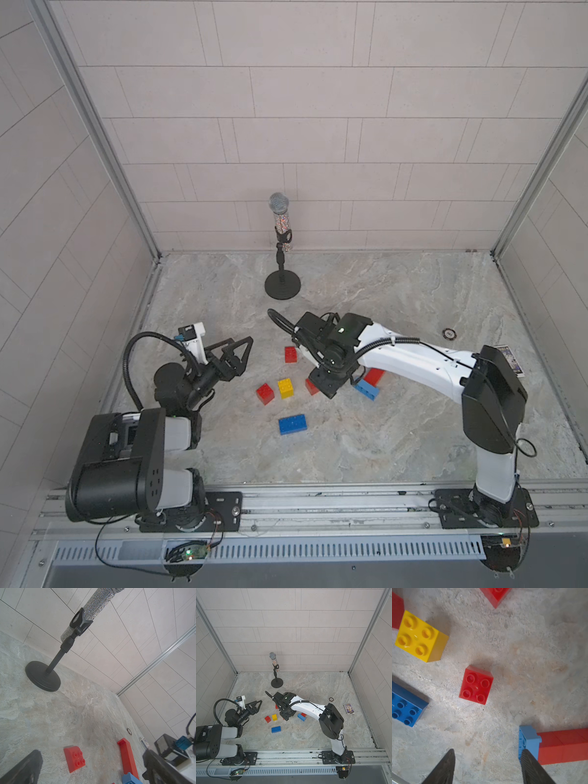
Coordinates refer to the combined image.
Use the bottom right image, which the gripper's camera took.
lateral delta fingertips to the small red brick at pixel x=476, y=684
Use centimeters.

Left by 1.4 centimeters.

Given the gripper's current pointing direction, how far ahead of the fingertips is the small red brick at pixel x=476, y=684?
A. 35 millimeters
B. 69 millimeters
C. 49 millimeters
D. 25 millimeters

C. 49 millimeters

